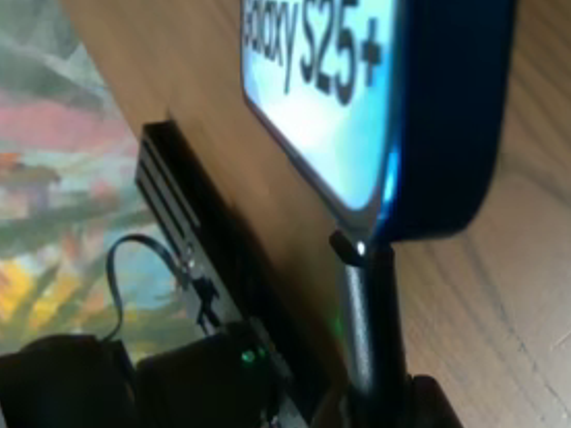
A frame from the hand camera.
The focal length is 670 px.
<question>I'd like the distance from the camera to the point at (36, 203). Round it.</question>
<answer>103 centimeters</answer>
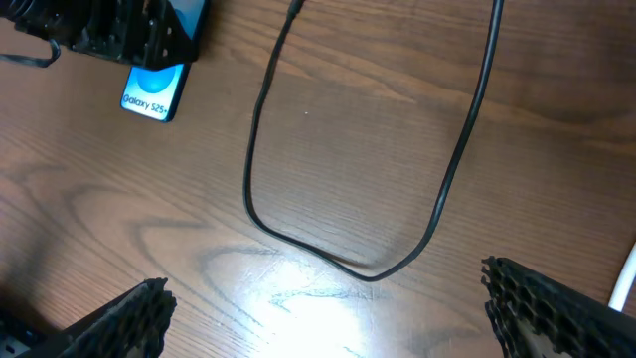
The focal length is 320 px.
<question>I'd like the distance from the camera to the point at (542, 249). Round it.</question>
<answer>27 centimeters</answer>
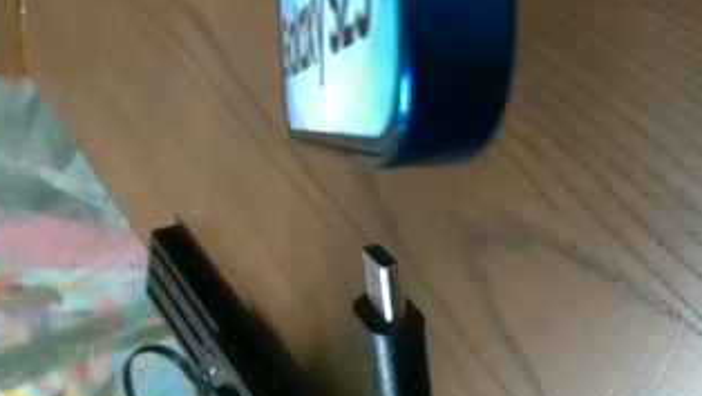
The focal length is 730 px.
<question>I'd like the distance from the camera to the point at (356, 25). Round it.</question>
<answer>6 centimeters</answer>
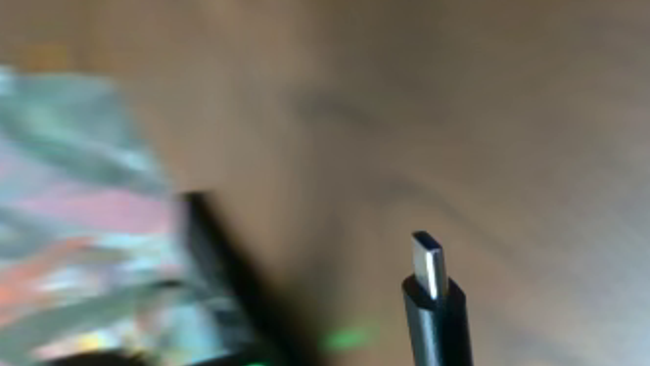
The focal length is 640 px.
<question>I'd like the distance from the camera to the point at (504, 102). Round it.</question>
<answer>26 centimeters</answer>
